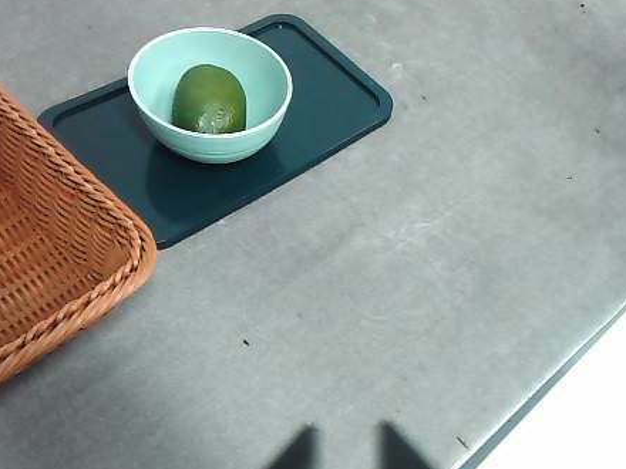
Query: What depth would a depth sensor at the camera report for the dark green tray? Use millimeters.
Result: 574
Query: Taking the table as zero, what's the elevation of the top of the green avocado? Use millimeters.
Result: 48
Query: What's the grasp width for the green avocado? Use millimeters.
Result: 54
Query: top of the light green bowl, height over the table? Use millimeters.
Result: 55
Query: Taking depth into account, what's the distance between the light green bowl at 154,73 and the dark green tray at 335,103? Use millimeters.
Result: 156
